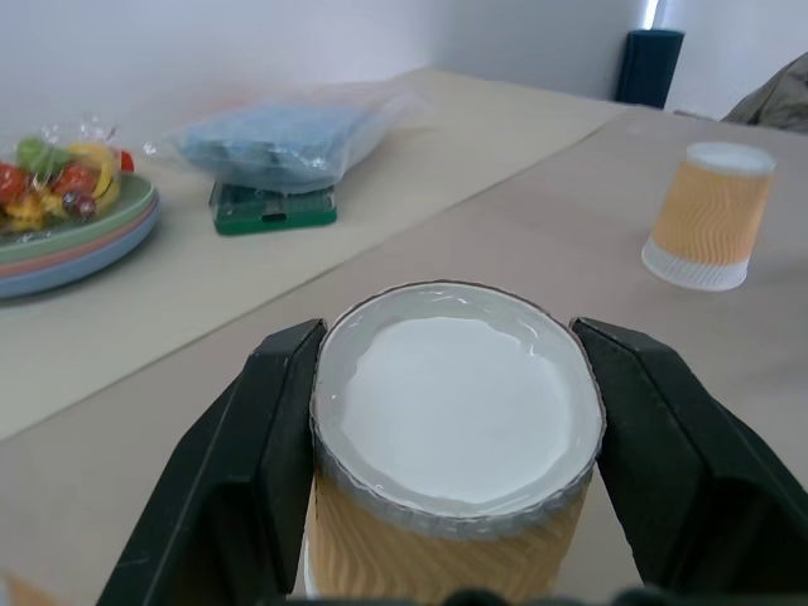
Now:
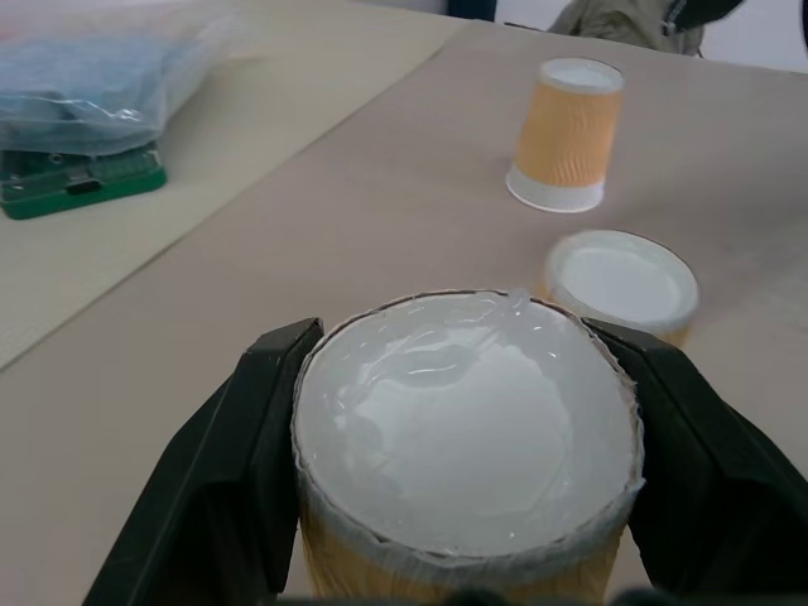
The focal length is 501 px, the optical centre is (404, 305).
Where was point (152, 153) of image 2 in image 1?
[329, 196]
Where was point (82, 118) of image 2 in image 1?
[285, 163]
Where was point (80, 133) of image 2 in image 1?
[280, 175]
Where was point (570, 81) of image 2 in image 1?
[715, 162]
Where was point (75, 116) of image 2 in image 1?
[279, 162]
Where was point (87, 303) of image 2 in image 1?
[260, 304]
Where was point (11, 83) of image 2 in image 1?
[243, 135]
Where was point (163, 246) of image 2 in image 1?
[324, 270]
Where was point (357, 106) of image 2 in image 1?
[508, 174]
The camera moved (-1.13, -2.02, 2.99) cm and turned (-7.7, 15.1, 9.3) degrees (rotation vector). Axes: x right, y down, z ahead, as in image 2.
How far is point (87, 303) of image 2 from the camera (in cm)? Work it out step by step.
Match in image 1: (260, 304)
Lens distortion: small
Corrected for the turn = (260, 304) rotated by (7.7, -15.1, -9.3) degrees = (96, 270)
Parallax in y = 270 - 303 = -33 px
Pixels from centre = 270 - 305 = -35 px
Depth = (focal length × move down - pixels from centre × move ahead) / parallax = (501 × (-2.02) - (-35) × 2.99) / (-33) = (-1012.02 - (-104.65)) / (-33) = -907.37 / (-33) = 27.5 cm
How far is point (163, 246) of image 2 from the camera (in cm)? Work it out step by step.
Match in image 1: (324, 270)
Lens distortion: small
Corrected for the turn = (324, 270) rotated by (7.7, -15.1, -9.3) degrees = (166, 222)
Parallax in y = 222 - 246 = -24 px
Pixels from centre = 222 - 305 = -83 px
Depth = (focal length × move down - pixels from centre × move ahead) / parallax = (501 × (-2.02) - (-83) × 2.99) / (-24) = (-1012.02 - (-248.17)) / (-24) = -763.85 / (-24) = 31.8 cm
